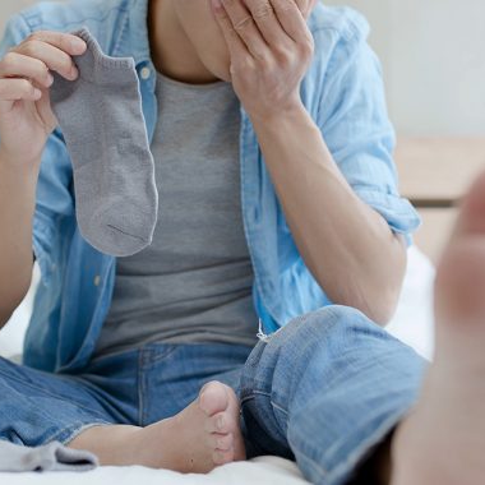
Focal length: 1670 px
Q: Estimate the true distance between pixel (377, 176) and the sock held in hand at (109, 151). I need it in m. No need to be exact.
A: They're about 0.3 metres apart.
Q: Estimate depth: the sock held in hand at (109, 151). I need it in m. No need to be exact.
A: 1.6 metres.
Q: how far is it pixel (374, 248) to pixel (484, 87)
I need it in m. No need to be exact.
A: It comes to 1.1 metres.
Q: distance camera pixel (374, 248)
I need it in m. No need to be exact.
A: 1.6 metres, roughly.
